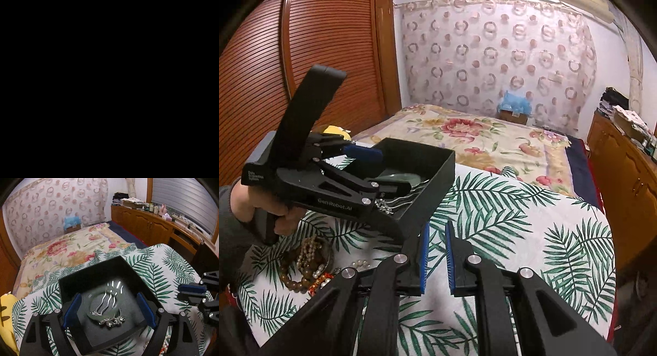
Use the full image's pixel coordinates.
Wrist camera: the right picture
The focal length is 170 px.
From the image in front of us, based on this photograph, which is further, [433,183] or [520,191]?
[520,191]

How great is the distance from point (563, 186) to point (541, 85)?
140.3 cm

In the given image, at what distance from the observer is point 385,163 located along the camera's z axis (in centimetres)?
28.8

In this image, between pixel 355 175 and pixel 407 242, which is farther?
pixel 355 175

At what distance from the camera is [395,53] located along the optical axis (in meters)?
1.628

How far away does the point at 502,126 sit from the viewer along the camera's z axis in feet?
3.560

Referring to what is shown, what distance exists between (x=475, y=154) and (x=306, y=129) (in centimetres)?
76.7

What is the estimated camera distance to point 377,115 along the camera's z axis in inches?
47.54

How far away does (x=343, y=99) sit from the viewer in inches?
34.27

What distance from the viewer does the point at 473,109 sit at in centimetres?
188.8

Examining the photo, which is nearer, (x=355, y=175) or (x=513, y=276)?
(x=513, y=276)

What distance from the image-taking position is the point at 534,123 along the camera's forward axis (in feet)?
5.349

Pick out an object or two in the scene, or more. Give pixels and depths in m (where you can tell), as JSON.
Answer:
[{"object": "box", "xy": [427, 158], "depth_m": 0.254}, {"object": "bangle", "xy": [402, 176]}, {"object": "palm-leaf cloth", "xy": [520, 219], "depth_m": 0.204}]

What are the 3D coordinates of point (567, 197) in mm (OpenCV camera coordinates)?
(217, 21, 218)

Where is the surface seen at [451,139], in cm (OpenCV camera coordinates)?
(8.6, -26.5, 96.3)

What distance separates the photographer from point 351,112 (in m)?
0.968

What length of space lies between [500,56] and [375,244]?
79.20 inches

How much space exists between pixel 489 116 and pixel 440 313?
207.3 cm
